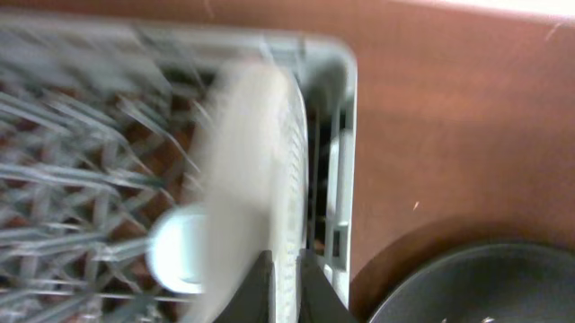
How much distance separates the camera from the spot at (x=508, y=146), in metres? Approximately 0.316 m
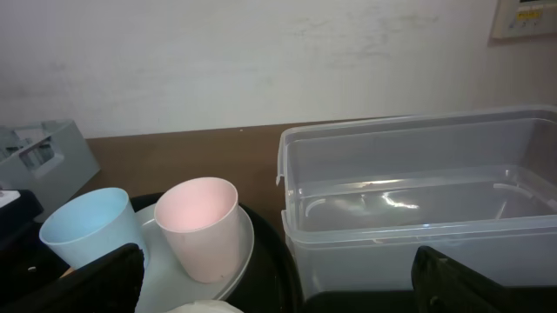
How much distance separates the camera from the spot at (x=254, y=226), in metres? Approximately 0.335 m
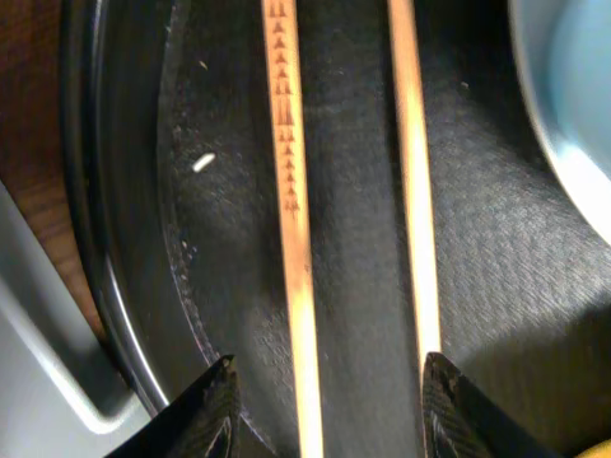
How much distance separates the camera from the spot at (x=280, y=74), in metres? Approximately 0.108 m
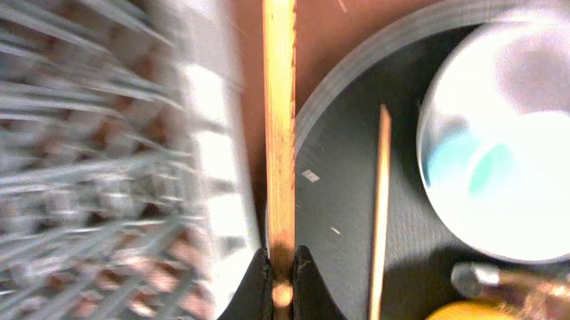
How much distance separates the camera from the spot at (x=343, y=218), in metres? Approximately 0.250 m
